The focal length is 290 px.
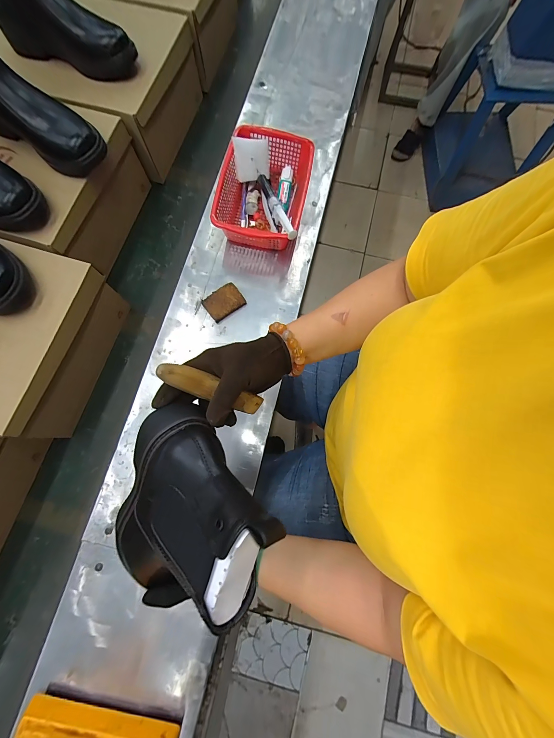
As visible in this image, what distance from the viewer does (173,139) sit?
621mm

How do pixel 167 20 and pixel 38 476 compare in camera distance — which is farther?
pixel 167 20

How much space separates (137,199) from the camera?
1.874ft

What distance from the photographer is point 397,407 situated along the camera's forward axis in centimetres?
21.8

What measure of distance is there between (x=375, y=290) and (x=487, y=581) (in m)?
0.269

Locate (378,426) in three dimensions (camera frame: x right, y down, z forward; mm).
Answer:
(80, 46, 227)

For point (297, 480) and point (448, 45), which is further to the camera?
point (448, 45)

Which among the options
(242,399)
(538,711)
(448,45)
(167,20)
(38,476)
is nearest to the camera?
(538,711)

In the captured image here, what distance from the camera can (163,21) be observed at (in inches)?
21.32

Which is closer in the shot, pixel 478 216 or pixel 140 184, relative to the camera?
pixel 478 216

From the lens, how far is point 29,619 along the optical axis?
0.417 metres

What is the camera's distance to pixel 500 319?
18.1 cm

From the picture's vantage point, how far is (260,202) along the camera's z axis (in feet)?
1.846

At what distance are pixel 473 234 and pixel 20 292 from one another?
0.517 metres

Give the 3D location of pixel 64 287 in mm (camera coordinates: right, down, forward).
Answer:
(-300, -115, 404)

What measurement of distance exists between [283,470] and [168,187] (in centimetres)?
61.7

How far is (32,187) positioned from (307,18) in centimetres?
76.9

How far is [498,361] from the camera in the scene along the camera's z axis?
177 mm

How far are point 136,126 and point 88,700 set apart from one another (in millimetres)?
861

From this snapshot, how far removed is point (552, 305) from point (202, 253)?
0.513 m

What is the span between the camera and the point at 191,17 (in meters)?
0.528

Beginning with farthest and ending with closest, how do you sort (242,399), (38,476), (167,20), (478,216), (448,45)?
(448,45) → (167,20) → (38,476) → (242,399) → (478,216)

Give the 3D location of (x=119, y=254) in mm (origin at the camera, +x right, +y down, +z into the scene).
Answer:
(-307, -223, 556)
